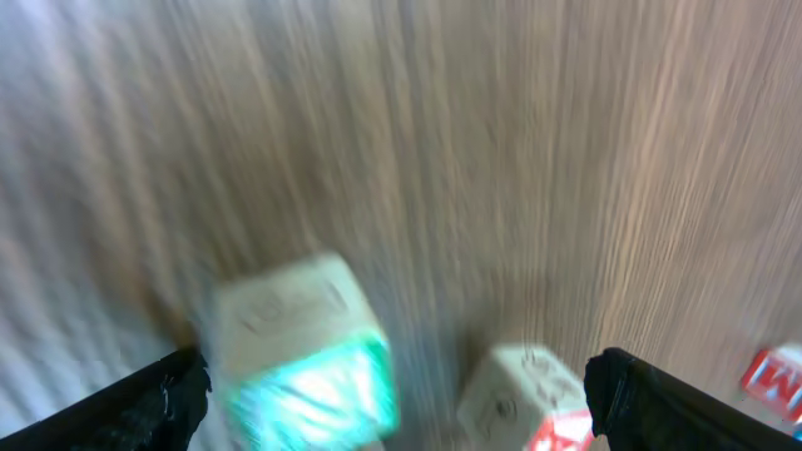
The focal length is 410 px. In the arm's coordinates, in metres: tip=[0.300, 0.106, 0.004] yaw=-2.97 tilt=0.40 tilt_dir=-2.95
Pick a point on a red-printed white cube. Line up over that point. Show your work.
Red-printed white cube: pixel (520, 401)
Spot straight below the gripper: (368, 317)
Error right in the image ≈ 0.039 m
Error up in the image ≈ -0.027 m
Image right, in the arm's axes = (cos(yaw), sin(yaw)) = (cos(-2.97), sin(-2.97)) = (-0.985, -0.171)
Image up, in the arm's axes = (-sin(yaw), cos(yaw)) = (0.171, -0.985)
Move = error right · image right + error up · image up = 0.039 · (-0.985, -0.171) + (-0.027) · (0.171, -0.985) = (-0.043, 0.020) m
Goal = tip + move = (0.300, 0.106) + (-0.043, 0.020) = (0.257, 0.126) m
Distance to move = √((-0.043)² + 0.020²) = 0.047 m
Lined up before moving (within 0.02 m)? 0.047 ≥ 0.02, so no
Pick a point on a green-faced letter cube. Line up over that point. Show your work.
Green-faced letter cube: pixel (302, 357)
Spot straight below the gripper: (368, 317)
Error right in the image ≈ -0.021 m
Error up in the image ≈ 0.019 m (measured parallel to the ground, though from here the point appears below the landing spot)
Image right, in the arm's axes = (cos(yaw), sin(yaw)) = (cos(-2.97), sin(-2.97)) = (-0.985, -0.171)
Image up, in the arm's axes = (-sin(yaw), cos(yaw)) = (0.171, -0.985)
Move = error right · image right + error up · image up = -0.021 · (-0.985, -0.171) + 0.019 · (0.171, -0.985) = (0.024, -0.015) m
Goal = tip + move = (0.300, 0.106) + (0.024, -0.015) = (0.324, 0.091) m
Distance to move = √(0.024² + (-0.015)²) = 0.028 m
Lined up before moving (within 0.02 m)? 0.028 ≥ 0.02, so no
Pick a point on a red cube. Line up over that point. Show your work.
Red cube: pixel (777, 377)
Spot straight below the gripper: (368, 317)
Error right in the image ≈ 0.246 m
Error up in the image ≈ -0.111 m
Image right, in the arm's axes = (cos(yaw), sin(yaw)) = (cos(-2.97), sin(-2.97)) = (-0.985, -0.171)
Image up, in the arm's axes = (-sin(yaw), cos(yaw)) = (0.171, -0.985)
Move = error right · image right + error up · image up = 0.246 · (-0.985, -0.171) + (-0.111) · (0.171, -0.985) = (-0.261, 0.067) m
Goal = tip + move = (0.300, 0.106) + (-0.261, 0.067) = (0.039, 0.173) m
Distance to move = √((-0.261)² + 0.067²) = 0.269 m
Lined up before moving (within 0.02 m)? 0.269 ≥ 0.02, so no
